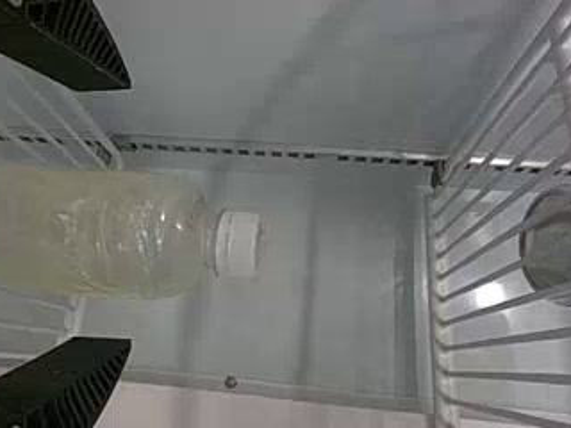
estimated depth of the white-capped bottle near [125, 236]	0.16 metres
viewer distance to the spot at pixel [204, 148]	0.33 metres
camera range to the spot at pixel [286, 106]	0.27 metres
depth at the spot at pixel [397, 173]	0.34 metres
the white-capped bottle near [125, 236] to the spot at pixel [286, 106] straight line	0.16 metres
